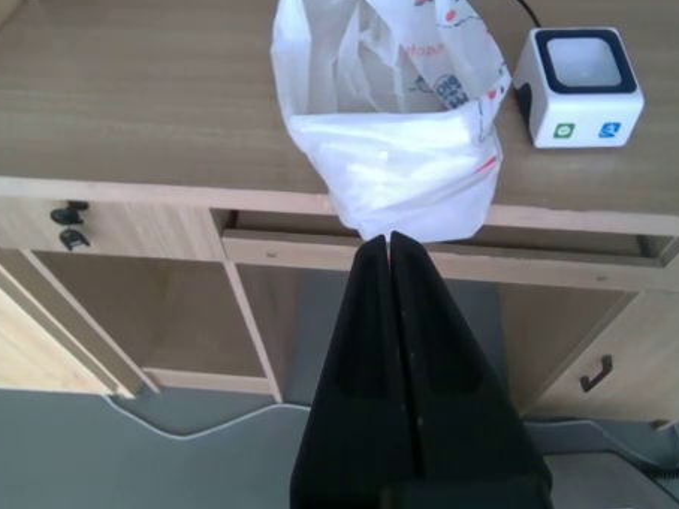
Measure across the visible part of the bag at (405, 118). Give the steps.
Actual size ~ 16.4 cm
Opposite edges: (284, 118), (494, 118)
Apparent size = 494 - 284 = 210 px
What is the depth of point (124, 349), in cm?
85.8
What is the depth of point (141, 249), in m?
0.55
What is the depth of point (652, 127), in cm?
49.5
